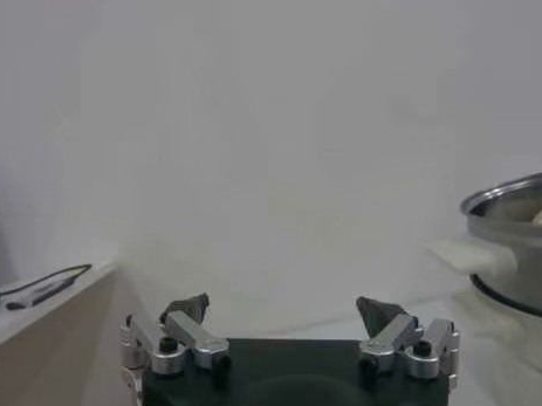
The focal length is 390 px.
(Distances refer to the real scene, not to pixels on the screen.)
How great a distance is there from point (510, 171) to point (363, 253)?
0.286 m

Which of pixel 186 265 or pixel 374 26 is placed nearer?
pixel 374 26

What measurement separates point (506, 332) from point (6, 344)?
85.3 centimetres

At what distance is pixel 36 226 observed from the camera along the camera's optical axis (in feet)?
2.346

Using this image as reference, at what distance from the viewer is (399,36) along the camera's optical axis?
64.5cm

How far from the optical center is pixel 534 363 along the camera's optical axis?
0.318 metres

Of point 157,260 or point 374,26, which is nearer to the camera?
point 374,26

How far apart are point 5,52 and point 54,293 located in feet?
1.508

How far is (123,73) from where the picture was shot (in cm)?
67.4

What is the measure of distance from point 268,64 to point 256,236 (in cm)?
29.9

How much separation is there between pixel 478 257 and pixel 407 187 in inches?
14.35

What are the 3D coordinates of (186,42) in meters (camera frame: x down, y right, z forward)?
(-0.275, -0.145, 0.664)

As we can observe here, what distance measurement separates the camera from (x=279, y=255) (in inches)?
27.32

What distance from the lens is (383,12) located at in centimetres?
64.3

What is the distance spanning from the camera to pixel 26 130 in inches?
27.36

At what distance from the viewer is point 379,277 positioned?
0.689 m

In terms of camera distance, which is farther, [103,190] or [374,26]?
[103,190]

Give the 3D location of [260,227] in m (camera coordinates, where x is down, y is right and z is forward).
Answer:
(0.044, -0.019, 0.690)

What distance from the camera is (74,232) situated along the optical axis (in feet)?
2.334

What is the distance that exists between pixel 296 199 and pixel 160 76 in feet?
1.048

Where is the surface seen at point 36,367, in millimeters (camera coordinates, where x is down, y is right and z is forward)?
(327, -465, 750)
